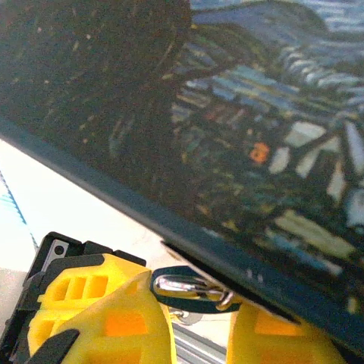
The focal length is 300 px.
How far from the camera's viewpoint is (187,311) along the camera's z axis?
70mm

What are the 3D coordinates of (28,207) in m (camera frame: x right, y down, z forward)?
(-0.296, 0.049, 0.586)

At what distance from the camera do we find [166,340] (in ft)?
0.201

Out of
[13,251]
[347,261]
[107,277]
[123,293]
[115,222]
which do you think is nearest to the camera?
[347,261]

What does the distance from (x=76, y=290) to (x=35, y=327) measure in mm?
24

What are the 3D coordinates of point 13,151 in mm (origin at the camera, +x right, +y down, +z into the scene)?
(-279, -51, 503)

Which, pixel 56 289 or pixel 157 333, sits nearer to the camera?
pixel 157 333

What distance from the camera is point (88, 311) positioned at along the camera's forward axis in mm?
71

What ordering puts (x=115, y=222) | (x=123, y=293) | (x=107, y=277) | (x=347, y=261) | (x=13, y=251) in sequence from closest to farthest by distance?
(x=347, y=261) → (x=123, y=293) → (x=107, y=277) → (x=115, y=222) → (x=13, y=251)

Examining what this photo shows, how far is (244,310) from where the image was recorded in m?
0.069

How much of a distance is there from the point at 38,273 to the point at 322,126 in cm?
15.8

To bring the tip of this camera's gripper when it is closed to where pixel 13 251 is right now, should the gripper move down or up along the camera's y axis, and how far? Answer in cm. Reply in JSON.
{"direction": "down", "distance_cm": 12.2}

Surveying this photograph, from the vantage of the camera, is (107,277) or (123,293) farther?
(107,277)

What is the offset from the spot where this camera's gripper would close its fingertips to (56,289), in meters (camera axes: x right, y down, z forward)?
(-0.064, 0.015, 0.047)

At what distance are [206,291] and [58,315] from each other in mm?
86

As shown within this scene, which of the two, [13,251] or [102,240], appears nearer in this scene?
[102,240]

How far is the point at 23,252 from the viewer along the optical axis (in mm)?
706

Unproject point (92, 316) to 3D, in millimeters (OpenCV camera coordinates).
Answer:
(-20, 31, 68)

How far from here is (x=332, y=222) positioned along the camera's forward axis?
0.175ft

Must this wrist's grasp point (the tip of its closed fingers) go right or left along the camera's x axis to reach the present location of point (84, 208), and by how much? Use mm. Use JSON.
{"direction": "left", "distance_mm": 142}

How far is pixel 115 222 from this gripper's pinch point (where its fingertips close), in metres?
0.298

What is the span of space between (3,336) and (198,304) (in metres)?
0.121

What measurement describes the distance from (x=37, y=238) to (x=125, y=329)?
650 millimetres

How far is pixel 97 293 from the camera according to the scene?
131mm

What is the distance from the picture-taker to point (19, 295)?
0.510 feet

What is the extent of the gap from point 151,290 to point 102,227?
0.349 m

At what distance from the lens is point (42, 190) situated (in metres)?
0.493
